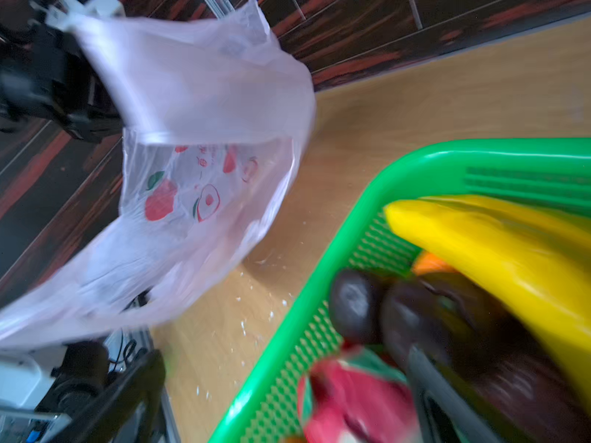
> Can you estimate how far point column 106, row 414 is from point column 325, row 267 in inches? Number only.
7.1
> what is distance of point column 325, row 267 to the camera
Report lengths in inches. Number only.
8.9
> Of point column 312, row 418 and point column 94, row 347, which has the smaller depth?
point column 312, row 418
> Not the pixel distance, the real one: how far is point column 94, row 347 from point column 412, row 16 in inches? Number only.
29.6
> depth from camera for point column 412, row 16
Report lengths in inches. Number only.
17.6
